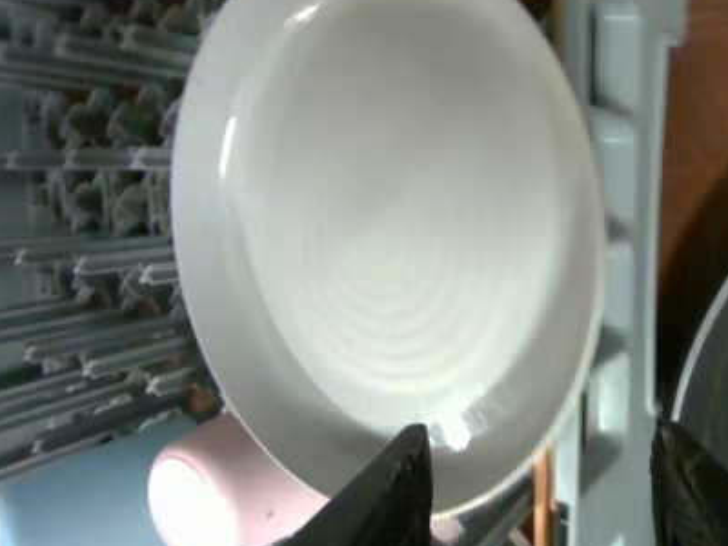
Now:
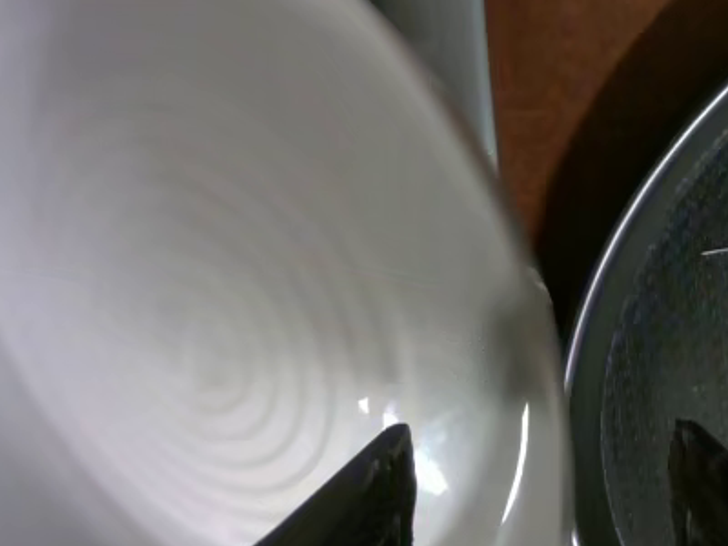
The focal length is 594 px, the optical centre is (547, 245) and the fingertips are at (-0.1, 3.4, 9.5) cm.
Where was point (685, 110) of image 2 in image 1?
out of view
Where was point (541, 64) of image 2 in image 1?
[691, 134]
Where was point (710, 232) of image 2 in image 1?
out of view
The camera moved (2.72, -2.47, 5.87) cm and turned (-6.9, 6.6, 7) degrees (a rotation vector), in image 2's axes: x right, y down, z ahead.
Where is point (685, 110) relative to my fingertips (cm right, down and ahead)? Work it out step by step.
Match in image 1: out of view, so can't triangulate
Depth by eye: about 18.9 cm
Right of the camera = (x - centre x) * depth / focal length = (685 - 547) * 18.9 / 594 = 4.4 cm
Down from the camera = (y - centre y) * depth / focal length = (110 - 245) * 18.9 / 594 = -4.3 cm
From the fingertips = (right, down, depth) - fingertips = (4.4, -4.3, 18.9) - (-0.1, 3.4, 9.5) = (4.5, -7.7, 9.4) cm
Is that point where the fingertips would close? no
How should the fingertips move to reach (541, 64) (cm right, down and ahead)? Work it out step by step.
Match in image 1: (691, 134)
Lens distortion: small
Without the rotation = (691, 134) rotated by (6.9, -6.6, -7) degrees = (605, 48)
Parallax in x = 605 - 541 = 64 px
Pixels from centre = 605 - 547 = 58 px
Depth = (focal length * move right - pixels from centre * move ahead) / parallax = (594 * 2.72 - 58 * 5.87) / 64 = (1615.68 - 340.46) / 64 = 1275.22 / 64 = 19.9 cm
Right of the camera = (x - centre x) * depth / focal length = (541 - 547) * 19.9 / 594 = -0.2 cm
Down from the camera = (y - centre y) * depth / focal length = (64 - 245) * 19.9 / 594 = -6.1 cm
From the fingertips = (right, down, depth) - fingertips = (-0.2, -6.1, 19.9) - (-0.1, 3.4, 9.5) = (-0.1, -9.5, 10.4) cm
Is that point where the fingertips would close? no
